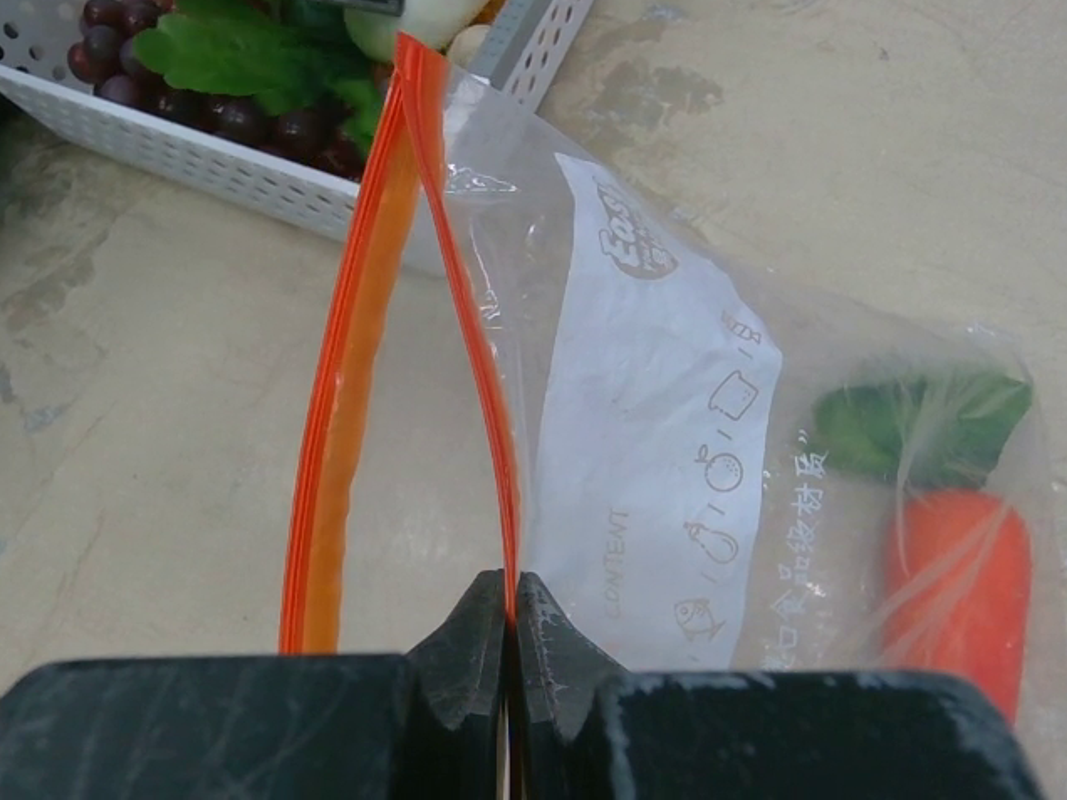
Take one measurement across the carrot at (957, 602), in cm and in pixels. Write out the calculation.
Real size ≈ 4.9 cm
Opposite edges: (890, 596), (1027, 609)
Size in the image = √((1027 − 890)² + (609 − 596)²) = 138 px
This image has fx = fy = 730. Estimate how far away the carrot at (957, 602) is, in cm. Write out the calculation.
Depth = focal length × real size ÷ size in the image = 730 × 4.9 ÷ 138 = 25.9 cm
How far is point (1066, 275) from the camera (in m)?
0.306
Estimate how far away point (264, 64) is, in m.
0.327
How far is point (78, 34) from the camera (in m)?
0.418
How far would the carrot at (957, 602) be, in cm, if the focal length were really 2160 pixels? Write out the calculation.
Depth = focal length × real size ÷ size in the image = 2160 × 4.9 ÷ 138 = 76.7 cm
